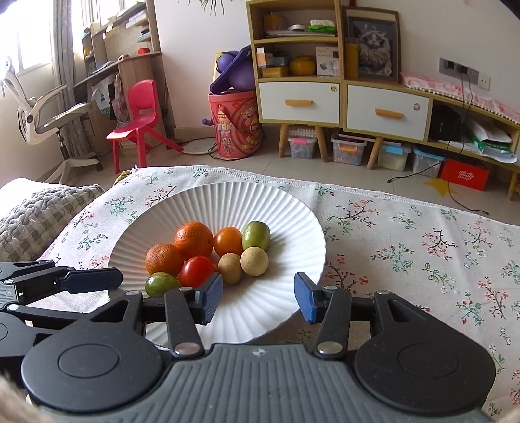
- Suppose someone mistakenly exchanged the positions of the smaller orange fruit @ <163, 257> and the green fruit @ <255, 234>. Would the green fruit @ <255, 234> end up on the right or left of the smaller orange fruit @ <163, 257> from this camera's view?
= left
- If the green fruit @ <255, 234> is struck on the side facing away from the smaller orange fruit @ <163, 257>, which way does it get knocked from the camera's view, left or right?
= left
